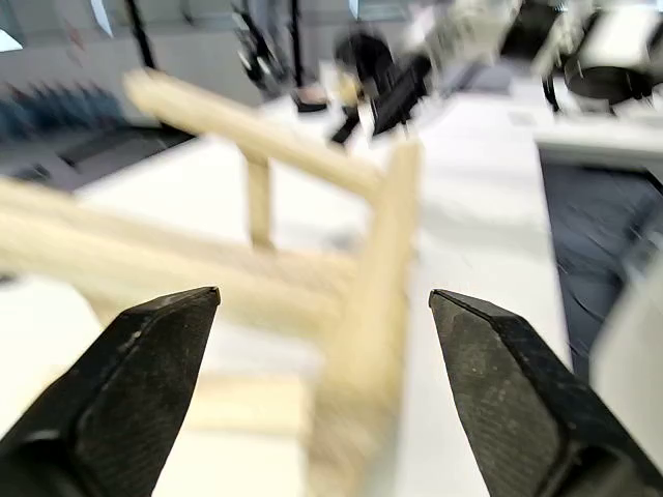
Depth check: is the point at (135, 428) in front of the point at (554, 322) from the camera's point of view? (Y/N)
Y
Depth check: is the point at (565, 26) in front of the point at (457, 320) from the camera's point of view? (Y/N)
N
Depth check: is the point at (640, 24) in front of the point at (453, 322) from the camera's point of view? (Y/N)
N
